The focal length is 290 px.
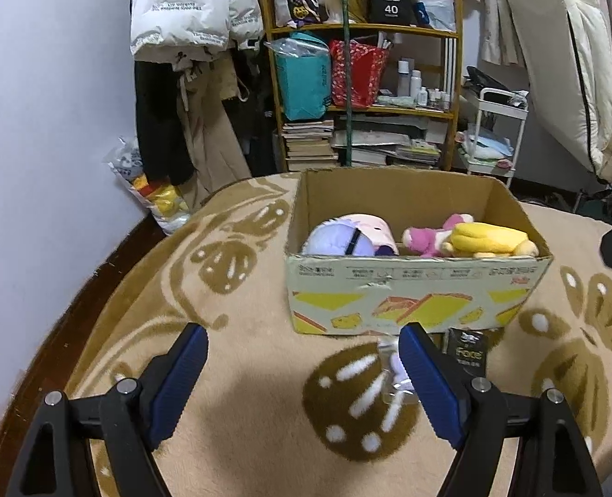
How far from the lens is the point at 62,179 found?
27.38 inches

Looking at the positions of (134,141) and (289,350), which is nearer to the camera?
(289,350)

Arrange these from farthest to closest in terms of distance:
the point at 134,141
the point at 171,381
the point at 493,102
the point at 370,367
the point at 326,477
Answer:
the point at 134,141 → the point at 493,102 → the point at 370,367 → the point at 326,477 → the point at 171,381

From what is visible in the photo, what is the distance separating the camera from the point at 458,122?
93.4cm

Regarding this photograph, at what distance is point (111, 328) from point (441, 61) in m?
1.411

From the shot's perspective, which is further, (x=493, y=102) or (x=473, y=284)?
(x=493, y=102)

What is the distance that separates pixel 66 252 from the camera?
0.759 meters

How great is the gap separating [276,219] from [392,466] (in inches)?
14.51

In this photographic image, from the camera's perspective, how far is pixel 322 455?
0.192 meters

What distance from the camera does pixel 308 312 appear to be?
0.250m

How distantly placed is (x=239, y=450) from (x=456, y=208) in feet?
1.161

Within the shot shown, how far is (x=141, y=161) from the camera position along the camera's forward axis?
0.878 m

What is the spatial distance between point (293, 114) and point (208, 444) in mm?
1017

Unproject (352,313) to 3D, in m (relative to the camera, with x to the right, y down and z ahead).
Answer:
(0.041, 0.058, 0.247)

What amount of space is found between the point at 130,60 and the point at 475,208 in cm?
127.0

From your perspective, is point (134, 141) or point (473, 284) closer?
point (473, 284)

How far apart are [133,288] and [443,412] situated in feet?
1.596

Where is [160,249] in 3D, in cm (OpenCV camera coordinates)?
(-25.5, 0.2, 45.8)

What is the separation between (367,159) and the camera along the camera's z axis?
1087mm

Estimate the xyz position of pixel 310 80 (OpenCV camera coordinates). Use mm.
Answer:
(17, -574, 861)

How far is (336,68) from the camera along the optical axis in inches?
33.96

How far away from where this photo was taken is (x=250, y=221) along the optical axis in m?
0.445

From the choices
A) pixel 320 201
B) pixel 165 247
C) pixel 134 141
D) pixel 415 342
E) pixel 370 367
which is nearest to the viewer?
pixel 415 342
